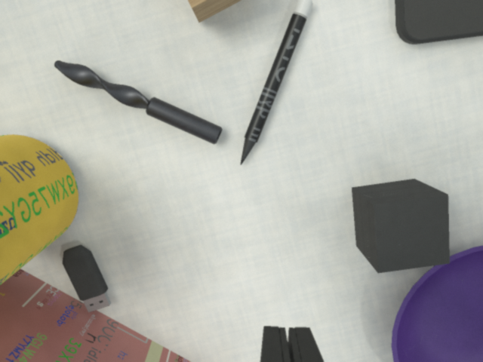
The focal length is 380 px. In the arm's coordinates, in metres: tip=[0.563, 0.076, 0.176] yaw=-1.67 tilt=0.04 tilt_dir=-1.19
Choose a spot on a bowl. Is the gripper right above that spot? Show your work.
Bowl: pixel (443, 314)
Going straight down, the gripper lands at: (258, 213)
Gap right in the picture ≈ 0.119 m
Gap up in the picture ≈ -0.062 m
Picture right, in the arm's axes = (cos(yaw), sin(yaw)) = (cos(-1.67), sin(-1.67)) = (-0.099, -0.995)
Picture up, in the arm's axes = (-sin(yaw), cos(yaw)) = (0.995, -0.099)
Move = gap right × picture right + gap up × picture up = 0.119 × (-0.099, -0.995) + (-0.062) × (0.995, -0.099) = (-0.073, -0.112) m
Goal = tip + move = (0.563, 0.076) + (-0.073, -0.112) = (0.490, -0.036) m
Distance to move = √((-0.073)² + (-0.112)²) = 0.134 m
Lined up (within 0.02 m)? 0.134 ≥ 0.02, so no
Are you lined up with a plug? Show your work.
Plug: pixel (86, 277)
Going straight down, the gripper lands at: (258, 213)
Gap right in the picture ≈ -0.101 m
Gap up in the picture ≈ -0.040 m
Picture right, in the arm's axes = (cos(yaw), sin(yaw)) = (cos(-1.67), sin(-1.67)) = (-0.099, -0.995)
Picture up, in the arm's axes = (-sin(yaw), cos(yaw)) = (0.995, -0.099)
Move = gap right × picture right + gap up × picture up = -0.101 × (-0.099, -0.995) + (-0.040) × (0.995, -0.099) = (-0.030, 0.104) m
Goal = tip + move = (0.563, 0.076) + (-0.030, 0.104) = (0.533, 0.180) m
Distance to move = √((-0.030)² + 0.104²) = 0.108 m
Lined up (within 0.02 m)? 0.108 ≥ 0.02, so no
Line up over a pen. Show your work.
Pen: pixel (276, 75)
Going straight down, the gripper lands at: (258, 213)
Gap right in the picture ≈ 0.006 m
Gap up in the picture ≈ 0.079 m
Picture right, in the arm's axes = (cos(yaw), sin(yaw)) = (cos(-1.67), sin(-1.67)) = (-0.099, -0.995)
Picture up, in the arm's axes = (-sin(yaw), cos(yaw)) = (0.995, -0.099)
Move = gap right × picture right + gap up × picture up = 0.006 × (-0.099, -0.995) + 0.079 × (0.995, -0.099) = (0.078, -0.014) m
Goal = tip + move = (0.563, 0.076) + (0.078, -0.014) = (0.641, 0.062) m
Distance to move = √(0.078² + (-0.014)²) = 0.079 m
Lined up before moving (within 0.02 m)? 0.079 ≥ 0.02, so no
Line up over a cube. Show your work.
Cube: pixel (401, 225)
Going straight down, the gripper lands at: (258, 213)
Gap right in the picture ≈ 0.070 m
Gap up in the picture ≈ 0.008 m, ignoring height (the point only appears below the landing spot because of the viewpoint)
Picture right, in the arm's axes = (cos(yaw), sin(yaw)) = (cos(-1.67), sin(-1.67)) = (-0.099, -0.995)
Picture up, in the arm's axes = (-sin(yaw), cos(yaw)) = (0.995, -0.099)
Move = gap right × picture right + gap up × picture up = 0.070 × (-0.099, -0.995) + 0.008 × (0.995, -0.099) = (0.001, -0.070) m
Goal = tip + move = (0.563, 0.076) + (0.001, -0.070) = (0.564, 0.006) m
Distance to move = √(0.001² + (-0.070)²) = 0.070 m
Lined up before moving (within 0.02 m)? 0.070 ≥ 0.02, so no
